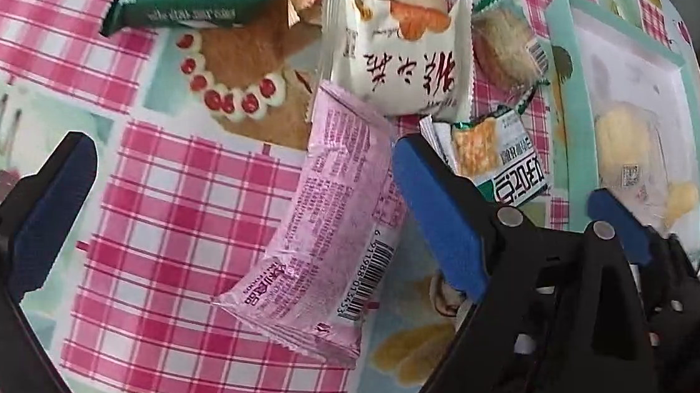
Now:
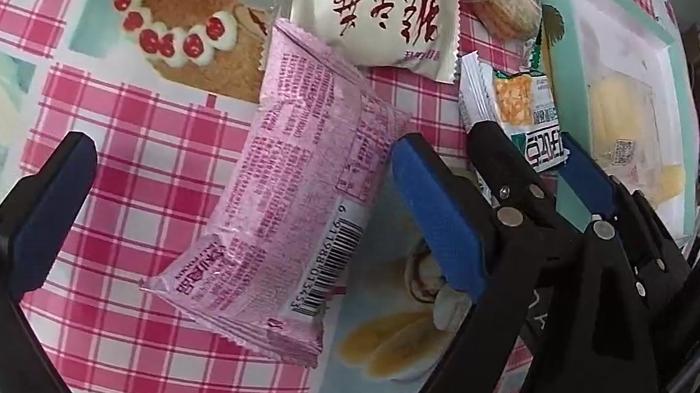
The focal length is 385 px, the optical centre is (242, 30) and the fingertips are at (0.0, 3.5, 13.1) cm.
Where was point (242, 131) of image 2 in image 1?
[294, 174]
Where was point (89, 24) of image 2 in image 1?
[160, 86]
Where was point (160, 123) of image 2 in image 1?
[224, 168]
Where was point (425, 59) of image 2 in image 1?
[444, 106]
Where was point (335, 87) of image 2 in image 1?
[370, 136]
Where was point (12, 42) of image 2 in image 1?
[91, 100]
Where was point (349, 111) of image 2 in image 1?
[381, 155]
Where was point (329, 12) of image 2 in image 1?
[363, 72]
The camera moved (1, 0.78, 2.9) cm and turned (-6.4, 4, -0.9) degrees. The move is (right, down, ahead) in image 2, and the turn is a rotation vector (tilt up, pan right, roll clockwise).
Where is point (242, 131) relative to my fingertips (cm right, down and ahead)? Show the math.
Match in image 1: (294, 174)
Lens distortion: too large to triangulate
Depth by eye ≈ 13.9 cm
Right of the camera = (x - centre x) × depth / focal length = (242 - 242) × 13.9 / 385 = 0.0 cm
Down from the camera = (y - centre y) × depth / focal length = (131 - 30) × 13.9 / 385 = 3.6 cm
Offset = (right, down, depth) - fingertips = (0.0, 3.6, 13.9) - (0.0, 3.5, 13.1) = (0.0, 0.1, 0.8) cm
Would closing now pinch that exact spot? maybe
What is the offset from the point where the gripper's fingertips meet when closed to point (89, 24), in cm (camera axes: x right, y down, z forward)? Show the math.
Match in image 1: (160, 86)
Lens distortion: too large to triangulate
Depth by eye ≈ 14.2 cm
Right of the camera ≈ -6.0 cm
Down from the camera ≈ -0.2 cm
Offset = (right, down, depth) - fingertips = (-6.0, -0.2, 14.2) - (0.0, 3.5, 13.1) = (-6.0, -3.7, 1.1) cm
Would closing now pinch that exact spot? no
